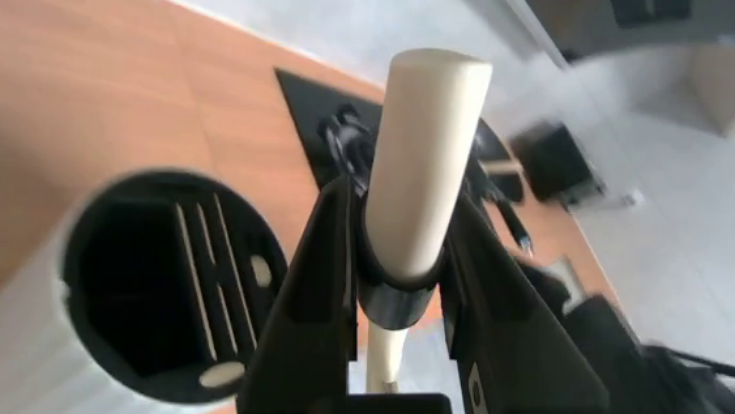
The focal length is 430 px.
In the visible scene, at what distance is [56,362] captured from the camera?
0.673 ft

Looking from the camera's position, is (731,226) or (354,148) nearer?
(354,148)

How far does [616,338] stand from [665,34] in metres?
0.99

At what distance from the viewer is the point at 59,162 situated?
40.6cm

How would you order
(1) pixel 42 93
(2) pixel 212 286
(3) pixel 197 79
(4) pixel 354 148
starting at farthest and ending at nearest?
1. (4) pixel 354 148
2. (3) pixel 197 79
3. (1) pixel 42 93
4. (2) pixel 212 286

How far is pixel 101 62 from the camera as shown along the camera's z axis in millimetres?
490

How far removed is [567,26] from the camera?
93.5cm

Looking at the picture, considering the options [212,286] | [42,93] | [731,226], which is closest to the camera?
[212,286]

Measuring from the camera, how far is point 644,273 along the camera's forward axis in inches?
61.40

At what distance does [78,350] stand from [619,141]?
1781 millimetres

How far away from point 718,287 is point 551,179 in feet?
2.14

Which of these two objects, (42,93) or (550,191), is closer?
(42,93)

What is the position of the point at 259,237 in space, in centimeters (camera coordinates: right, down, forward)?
(-7.4, 2.0, 28.9)

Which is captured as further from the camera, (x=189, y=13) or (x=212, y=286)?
(x=189, y=13)

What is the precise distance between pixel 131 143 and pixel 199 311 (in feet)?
1.08

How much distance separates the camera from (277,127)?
70.3 centimetres

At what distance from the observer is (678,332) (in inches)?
58.34

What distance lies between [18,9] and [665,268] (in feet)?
6.08

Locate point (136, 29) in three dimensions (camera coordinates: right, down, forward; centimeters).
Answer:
(-30.4, -23.4, 55.4)

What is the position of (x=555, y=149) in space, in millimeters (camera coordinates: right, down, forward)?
(667, -204, 1504)

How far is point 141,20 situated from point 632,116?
1.63 metres

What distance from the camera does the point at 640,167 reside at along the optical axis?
1.56 m

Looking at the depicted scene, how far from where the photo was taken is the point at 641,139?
1550 millimetres
